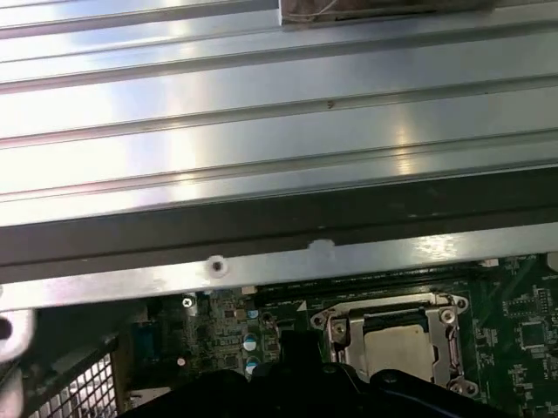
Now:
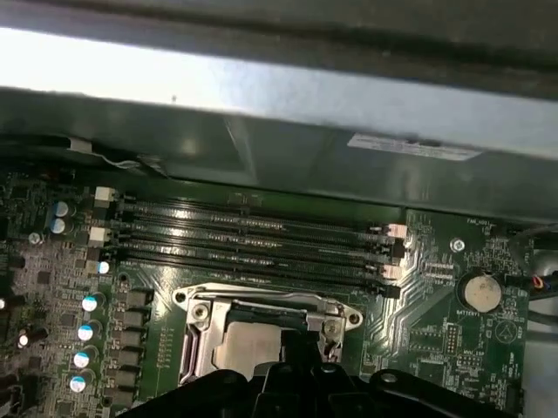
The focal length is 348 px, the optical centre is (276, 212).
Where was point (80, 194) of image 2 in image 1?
hidden
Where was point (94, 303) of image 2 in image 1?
[254, 344]
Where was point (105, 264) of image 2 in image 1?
[255, 310]
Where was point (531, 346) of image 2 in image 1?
out of view
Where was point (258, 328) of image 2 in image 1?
[390, 332]
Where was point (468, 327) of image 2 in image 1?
[554, 289]
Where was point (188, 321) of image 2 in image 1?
[331, 340]
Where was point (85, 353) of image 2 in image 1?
hidden
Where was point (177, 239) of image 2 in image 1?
hidden
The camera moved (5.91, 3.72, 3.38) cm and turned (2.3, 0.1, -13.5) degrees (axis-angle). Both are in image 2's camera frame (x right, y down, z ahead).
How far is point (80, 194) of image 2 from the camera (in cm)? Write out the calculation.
In image 1: hidden, so can't triangulate
Depth ≈ 18.7 cm
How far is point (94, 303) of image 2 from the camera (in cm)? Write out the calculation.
In image 1: (254, 344)
Lens distortion: small
Corrected for the turn = (254, 344) rotated by (-2.3, -0.1, 13.5) degrees = (221, 351)
Parallax in x = 221 − 94 = 127 px
Pixels from centre = 221 − 276 = -55 px
Depth = (focal length × move right − pixels from centre × move ahead) ÷ parallax = (348 × 5.91 − (-55) × 3.38) ÷ 127 = (2056.68 − (-185.9)) ÷ 127 = 2242.58 ÷ 127 = 17.7 cm
